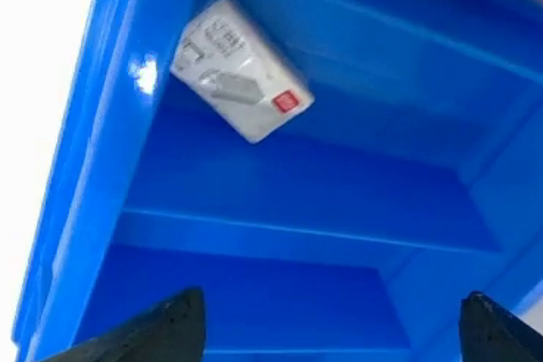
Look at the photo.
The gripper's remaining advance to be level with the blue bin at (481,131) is 135 millimeters.
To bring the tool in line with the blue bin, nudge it right.
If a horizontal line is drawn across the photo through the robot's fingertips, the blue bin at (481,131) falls above it.
